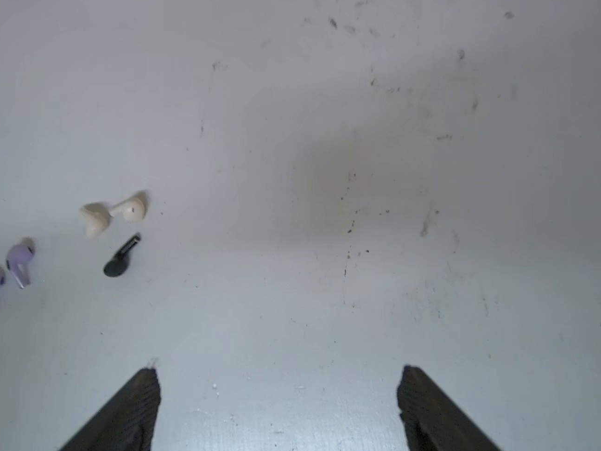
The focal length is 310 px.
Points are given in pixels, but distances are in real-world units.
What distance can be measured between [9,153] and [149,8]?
0.578 ft

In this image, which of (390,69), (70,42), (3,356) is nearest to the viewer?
(390,69)

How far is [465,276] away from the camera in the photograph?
0.653ft

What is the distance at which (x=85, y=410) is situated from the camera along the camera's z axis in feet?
0.737

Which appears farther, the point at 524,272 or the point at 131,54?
the point at 131,54

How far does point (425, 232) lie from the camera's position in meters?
0.205

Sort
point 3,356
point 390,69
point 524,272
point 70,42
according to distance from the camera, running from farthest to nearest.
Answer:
1. point 70,42
2. point 3,356
3. point 390,69
4. point 524,272

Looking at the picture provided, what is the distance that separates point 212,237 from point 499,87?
0.702ft

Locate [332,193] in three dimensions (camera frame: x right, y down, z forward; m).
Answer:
(0.022, -0.021, 0.216)

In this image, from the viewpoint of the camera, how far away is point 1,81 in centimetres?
27.3

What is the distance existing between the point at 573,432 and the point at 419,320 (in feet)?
0.297

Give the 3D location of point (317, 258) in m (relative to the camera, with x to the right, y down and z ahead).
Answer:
(0.011, 0.020, 0.213)

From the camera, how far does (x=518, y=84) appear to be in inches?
8.12

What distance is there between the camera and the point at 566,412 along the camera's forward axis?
0.186 metres

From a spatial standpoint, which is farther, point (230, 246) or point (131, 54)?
point (131, 54)

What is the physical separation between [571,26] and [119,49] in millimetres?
336

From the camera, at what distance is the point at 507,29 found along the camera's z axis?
0.692 feet

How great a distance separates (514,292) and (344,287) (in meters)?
0.097

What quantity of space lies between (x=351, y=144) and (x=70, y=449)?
0.656 ft

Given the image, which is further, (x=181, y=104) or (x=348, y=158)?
(x=181, y=104)

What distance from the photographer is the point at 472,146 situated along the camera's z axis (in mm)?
206

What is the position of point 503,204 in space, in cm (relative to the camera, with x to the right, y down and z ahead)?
(12.3, -1.3, 20.0)

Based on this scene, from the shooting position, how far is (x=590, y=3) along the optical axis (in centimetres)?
20.5
